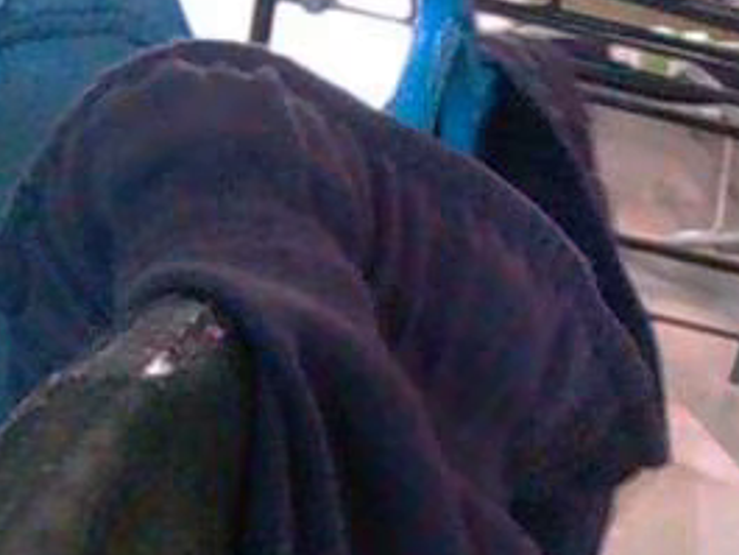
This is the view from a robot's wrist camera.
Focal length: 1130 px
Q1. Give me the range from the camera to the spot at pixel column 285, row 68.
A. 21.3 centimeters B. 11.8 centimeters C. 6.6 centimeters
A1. B

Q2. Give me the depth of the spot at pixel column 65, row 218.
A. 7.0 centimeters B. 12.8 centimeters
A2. B

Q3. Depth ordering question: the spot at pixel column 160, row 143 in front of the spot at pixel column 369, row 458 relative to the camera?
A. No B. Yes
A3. A

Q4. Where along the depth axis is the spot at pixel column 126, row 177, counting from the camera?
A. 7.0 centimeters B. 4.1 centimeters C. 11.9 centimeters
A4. C

